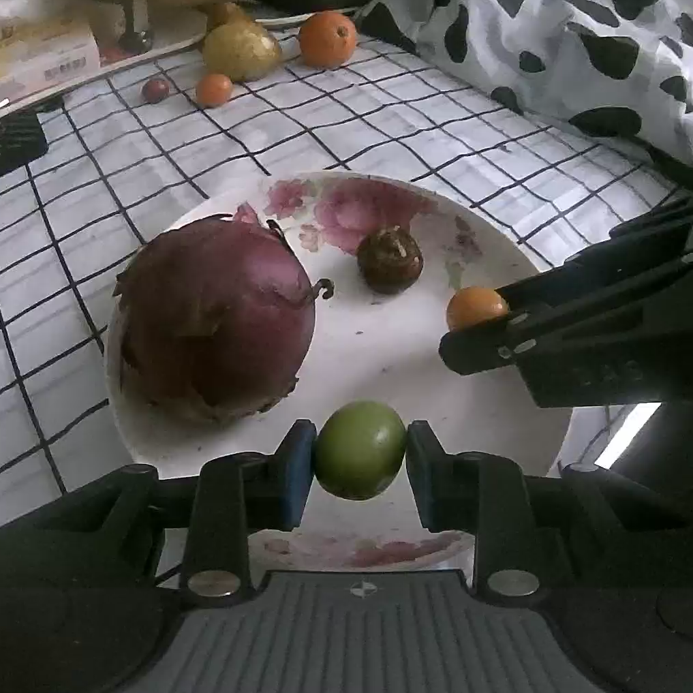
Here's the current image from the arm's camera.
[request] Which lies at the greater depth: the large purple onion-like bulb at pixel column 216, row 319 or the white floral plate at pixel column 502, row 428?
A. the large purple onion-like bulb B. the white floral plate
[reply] B. the white floral plate
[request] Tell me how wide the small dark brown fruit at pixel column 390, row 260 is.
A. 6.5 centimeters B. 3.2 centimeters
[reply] B. 3.2 centimeters
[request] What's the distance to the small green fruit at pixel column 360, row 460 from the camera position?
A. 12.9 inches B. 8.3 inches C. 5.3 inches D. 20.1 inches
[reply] C. 5.3 inches
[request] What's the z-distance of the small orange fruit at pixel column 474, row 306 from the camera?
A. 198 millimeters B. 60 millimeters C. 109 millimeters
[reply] A. 198 millimeters
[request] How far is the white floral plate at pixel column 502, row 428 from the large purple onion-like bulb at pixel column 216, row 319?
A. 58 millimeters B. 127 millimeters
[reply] B. 127 millimeters
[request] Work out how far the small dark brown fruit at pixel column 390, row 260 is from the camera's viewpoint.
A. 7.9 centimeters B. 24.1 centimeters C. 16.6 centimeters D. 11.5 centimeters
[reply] B. 24.1 centimeters
